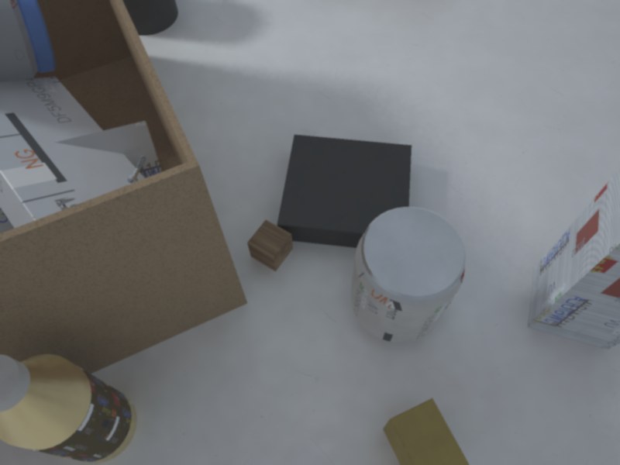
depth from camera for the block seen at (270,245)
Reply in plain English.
I'd estimate 48.2 cm.
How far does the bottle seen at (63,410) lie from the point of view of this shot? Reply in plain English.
The bottle seen at (63,410) sits about 32.1 cm away.
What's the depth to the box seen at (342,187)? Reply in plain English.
Estimated at 51.0 cm.
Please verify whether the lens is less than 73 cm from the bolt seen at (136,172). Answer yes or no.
Yes.
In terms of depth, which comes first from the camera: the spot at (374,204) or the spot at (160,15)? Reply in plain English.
The spot at (374,204) is closer.
